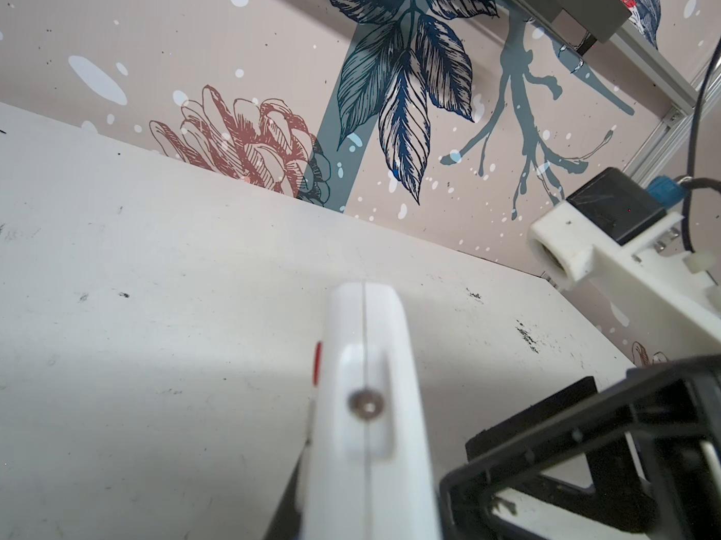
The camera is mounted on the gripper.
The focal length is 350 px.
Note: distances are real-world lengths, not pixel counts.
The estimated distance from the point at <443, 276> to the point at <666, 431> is 466 mm.
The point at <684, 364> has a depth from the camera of 90 mm.
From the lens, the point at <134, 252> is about 291 mm away.
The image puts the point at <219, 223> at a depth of 381 mm.
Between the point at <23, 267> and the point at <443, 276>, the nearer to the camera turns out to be the point at <23, 267>.
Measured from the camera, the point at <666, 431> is 90 mm away.
